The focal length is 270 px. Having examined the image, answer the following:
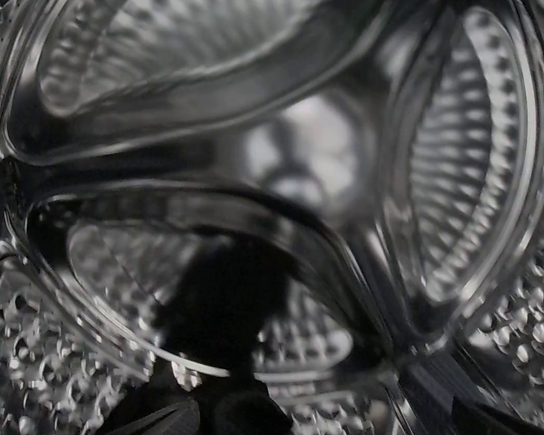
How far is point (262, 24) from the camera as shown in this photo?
153mm

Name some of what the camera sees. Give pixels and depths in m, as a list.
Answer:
- perforated steel drum [238,27]: 0.154 m

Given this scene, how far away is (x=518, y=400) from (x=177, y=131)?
351 mm

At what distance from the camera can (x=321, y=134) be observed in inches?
6.43

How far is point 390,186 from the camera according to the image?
17.6 centimetres

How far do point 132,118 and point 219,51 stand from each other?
7.0 centimetres

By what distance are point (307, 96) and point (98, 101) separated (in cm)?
14.3

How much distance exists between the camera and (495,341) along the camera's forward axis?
19.6 cm

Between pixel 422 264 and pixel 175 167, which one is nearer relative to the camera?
pixel 175 167

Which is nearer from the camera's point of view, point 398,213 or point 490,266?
point 398,213

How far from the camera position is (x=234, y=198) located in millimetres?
181

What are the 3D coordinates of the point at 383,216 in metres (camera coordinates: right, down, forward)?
(0.079, -0.002, 0.184)

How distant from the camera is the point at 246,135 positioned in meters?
0.167

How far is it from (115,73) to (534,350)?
1.328 feet

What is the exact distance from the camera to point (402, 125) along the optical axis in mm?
164

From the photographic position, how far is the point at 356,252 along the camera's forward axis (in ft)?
0.638

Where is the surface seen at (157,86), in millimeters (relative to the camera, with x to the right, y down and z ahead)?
(-74, -85, 165)
